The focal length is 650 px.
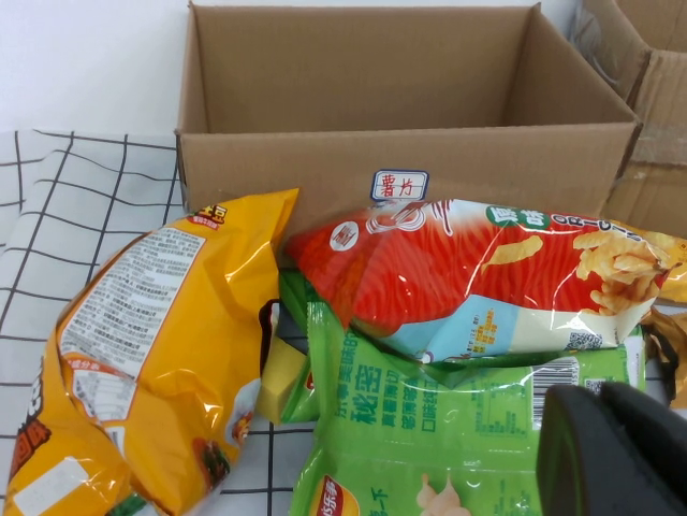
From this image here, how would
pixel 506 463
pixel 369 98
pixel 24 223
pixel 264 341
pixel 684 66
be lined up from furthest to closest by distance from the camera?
pixel 369 98 > pixel 24 223 > pixel 684 66 > pixel 264 341 > pixel 506 463

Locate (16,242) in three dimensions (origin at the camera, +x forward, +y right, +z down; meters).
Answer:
(0.522, -0.258, -0.019)

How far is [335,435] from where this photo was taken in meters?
0.345

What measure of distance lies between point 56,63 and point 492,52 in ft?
1.302

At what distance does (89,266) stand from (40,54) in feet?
0.680

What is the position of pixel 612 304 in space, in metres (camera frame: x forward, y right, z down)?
(0.355, 0.149, 0.021)

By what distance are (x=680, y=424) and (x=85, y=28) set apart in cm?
59.5

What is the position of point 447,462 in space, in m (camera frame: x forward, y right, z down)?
(0.333, 0.055, 0.101)

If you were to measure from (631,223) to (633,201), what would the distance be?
24 mm

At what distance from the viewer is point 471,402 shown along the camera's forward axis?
1.084 ft

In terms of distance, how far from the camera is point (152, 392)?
32.3cm

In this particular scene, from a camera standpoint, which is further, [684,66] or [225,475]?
[684,66]

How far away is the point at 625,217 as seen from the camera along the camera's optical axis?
552 mm

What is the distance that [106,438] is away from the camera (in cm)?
30.9

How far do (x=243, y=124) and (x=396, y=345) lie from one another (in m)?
0.356

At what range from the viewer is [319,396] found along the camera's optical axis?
36.7cm

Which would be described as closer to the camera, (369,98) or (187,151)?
(187,151)

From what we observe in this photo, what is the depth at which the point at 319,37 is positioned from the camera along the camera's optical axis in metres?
0.578

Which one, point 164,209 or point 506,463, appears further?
point 164,209

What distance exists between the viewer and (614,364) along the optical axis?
354 mm

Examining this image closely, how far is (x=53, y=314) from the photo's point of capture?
485 mm

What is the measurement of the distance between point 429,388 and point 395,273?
2.46 inches

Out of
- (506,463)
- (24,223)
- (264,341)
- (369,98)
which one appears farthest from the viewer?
(369,98)
